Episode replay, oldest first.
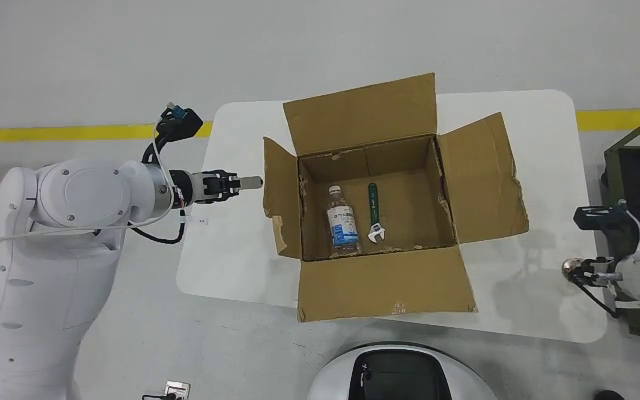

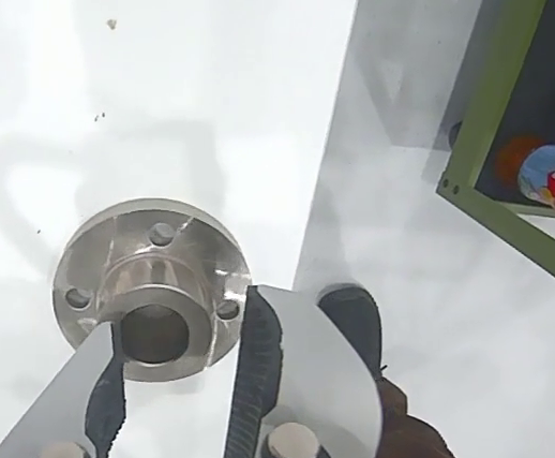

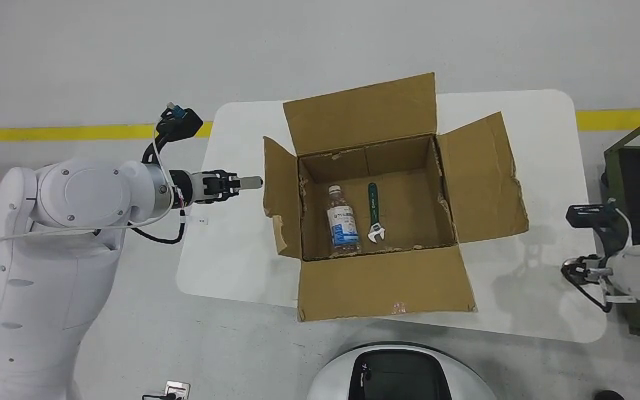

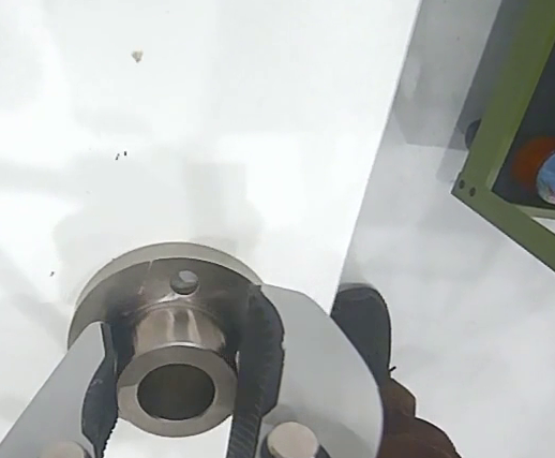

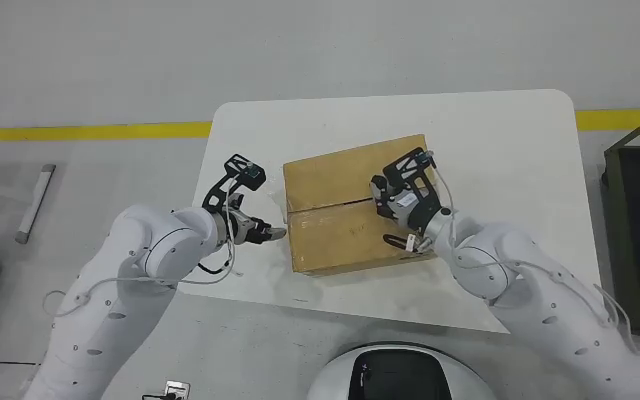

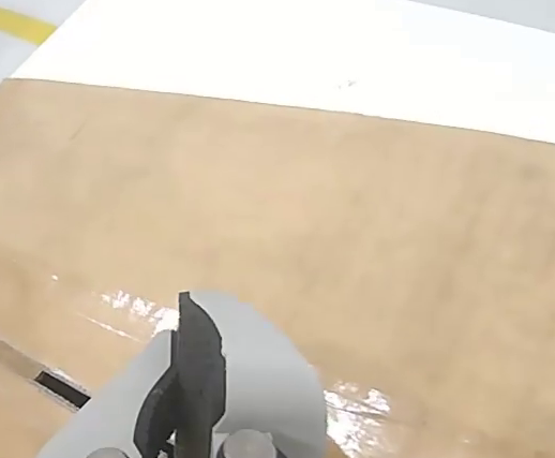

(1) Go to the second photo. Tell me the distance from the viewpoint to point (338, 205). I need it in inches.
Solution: 31
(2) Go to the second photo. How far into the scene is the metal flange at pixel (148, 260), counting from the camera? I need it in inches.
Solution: 5
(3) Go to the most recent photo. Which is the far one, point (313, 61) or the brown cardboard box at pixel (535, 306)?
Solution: point (313, 61)
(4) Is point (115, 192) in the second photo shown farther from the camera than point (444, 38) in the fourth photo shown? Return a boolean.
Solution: False
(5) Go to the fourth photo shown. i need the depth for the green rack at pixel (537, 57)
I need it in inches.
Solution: 24
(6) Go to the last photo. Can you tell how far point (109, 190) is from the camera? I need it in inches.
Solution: 7
